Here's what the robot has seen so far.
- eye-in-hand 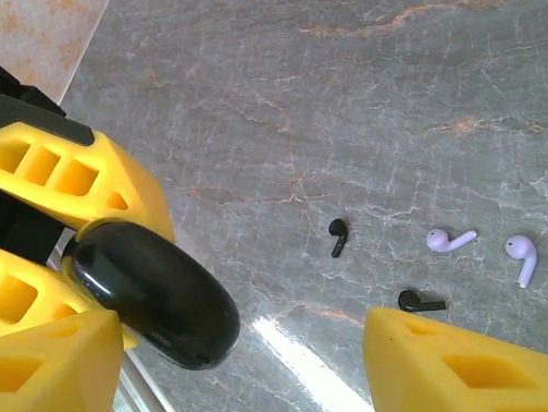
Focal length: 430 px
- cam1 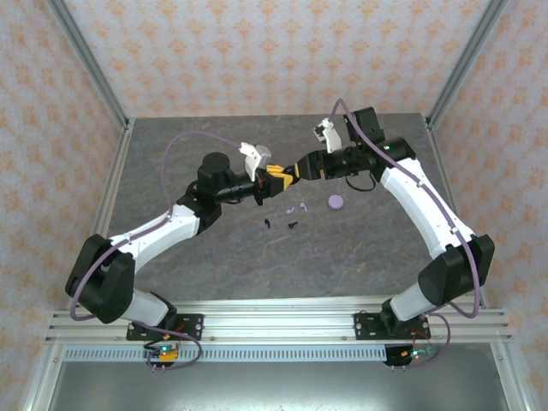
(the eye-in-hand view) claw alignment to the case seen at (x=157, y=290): Left: 20mm, up: 3mm
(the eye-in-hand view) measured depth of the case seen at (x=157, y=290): 99mm
